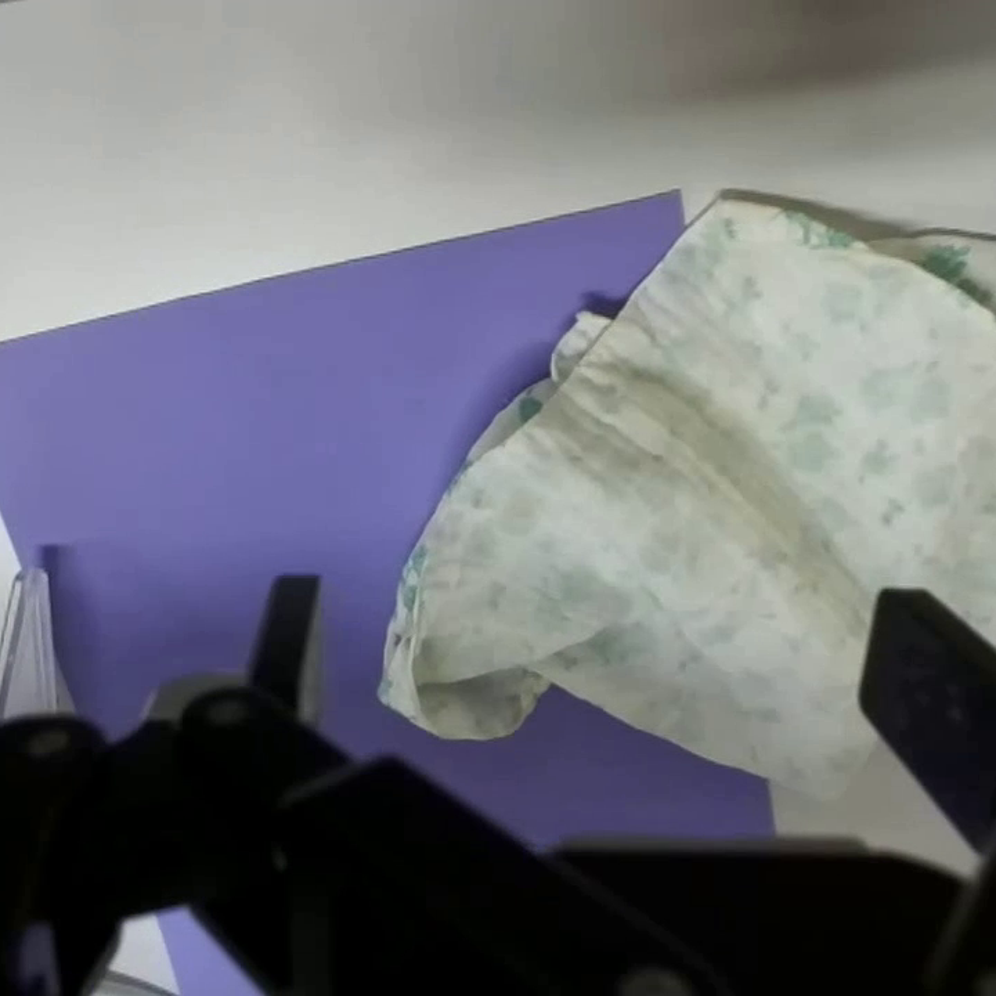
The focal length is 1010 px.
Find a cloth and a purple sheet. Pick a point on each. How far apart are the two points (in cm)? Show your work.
Cloth: pixel (837, 426), depth: about 32.4 cm
Purple sheet: pixel (222, 433), depth: about 36.0 cm
Gap in the image plane: about 20.3 cm
Depth gap = 36.0 - 32.4 = 3.6 cm
Straight-line distance = sqrt(gap in the image plane^2 + depth gap^2) = sqrt(20.3^2 + 3.6^2) = 20.6 cm
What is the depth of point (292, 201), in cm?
33.1
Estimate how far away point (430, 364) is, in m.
0.344
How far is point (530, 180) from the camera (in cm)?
32.2
